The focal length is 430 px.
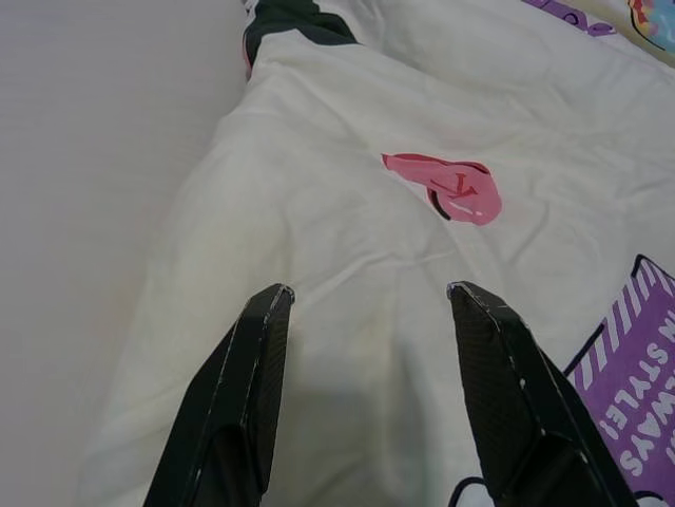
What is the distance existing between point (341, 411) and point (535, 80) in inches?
11.13

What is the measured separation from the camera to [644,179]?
0.257m

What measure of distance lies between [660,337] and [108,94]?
13.10 inches

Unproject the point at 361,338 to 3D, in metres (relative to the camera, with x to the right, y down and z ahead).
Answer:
(0.007, 0.035, 0.179)

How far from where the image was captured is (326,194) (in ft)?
0.690

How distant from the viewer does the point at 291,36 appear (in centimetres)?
30.3

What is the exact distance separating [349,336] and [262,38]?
233 mm

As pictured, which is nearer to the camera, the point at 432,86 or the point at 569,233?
the point at 569,233

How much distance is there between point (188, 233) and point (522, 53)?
298 millimetres

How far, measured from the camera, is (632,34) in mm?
382

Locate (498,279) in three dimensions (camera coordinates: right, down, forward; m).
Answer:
(0.072, 0.012, 0.201)

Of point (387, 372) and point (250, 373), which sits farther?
point (387, 372)

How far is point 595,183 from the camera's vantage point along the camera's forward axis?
249 millimetres

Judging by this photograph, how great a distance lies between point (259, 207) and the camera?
19.5 centimetres

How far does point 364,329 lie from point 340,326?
0.010 m

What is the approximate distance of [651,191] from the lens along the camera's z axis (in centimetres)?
25.0

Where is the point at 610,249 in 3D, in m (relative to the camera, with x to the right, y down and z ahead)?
(0.135, -0.002, 0.218)

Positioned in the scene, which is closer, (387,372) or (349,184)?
(387,372)

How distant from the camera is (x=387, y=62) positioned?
0.974 feet

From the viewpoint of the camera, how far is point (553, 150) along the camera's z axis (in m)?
0.267

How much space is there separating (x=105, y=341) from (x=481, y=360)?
0.144 m

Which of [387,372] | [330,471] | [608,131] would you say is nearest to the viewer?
[330,471]

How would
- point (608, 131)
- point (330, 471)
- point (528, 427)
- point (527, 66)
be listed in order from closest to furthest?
point (528, 427) < point (330, 471) < point (608, 131) < point (527, 66)
